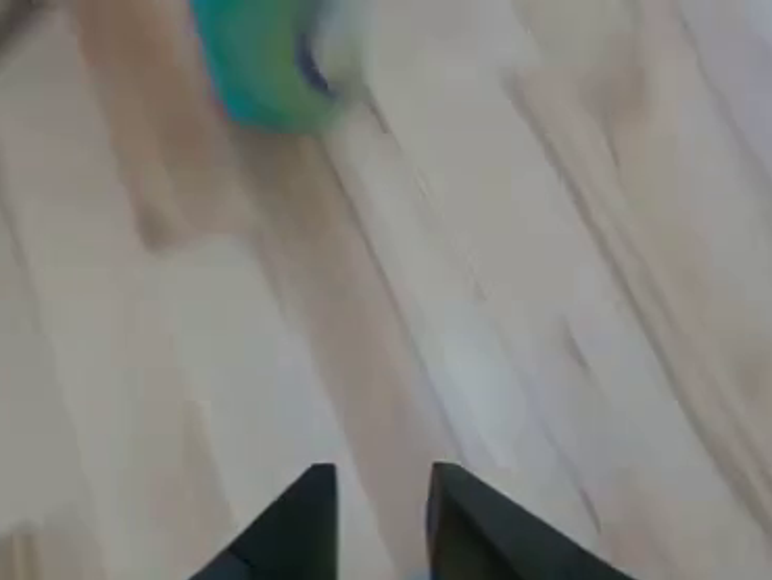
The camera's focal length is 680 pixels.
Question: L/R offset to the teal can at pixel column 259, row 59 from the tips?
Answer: left: 3.5 centimeters

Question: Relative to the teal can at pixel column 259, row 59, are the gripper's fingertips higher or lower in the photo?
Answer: lower

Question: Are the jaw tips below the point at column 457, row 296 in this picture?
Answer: yes

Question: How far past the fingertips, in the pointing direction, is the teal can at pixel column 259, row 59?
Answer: 16.8 centimeters

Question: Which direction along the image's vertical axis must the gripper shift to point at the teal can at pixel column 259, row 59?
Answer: up

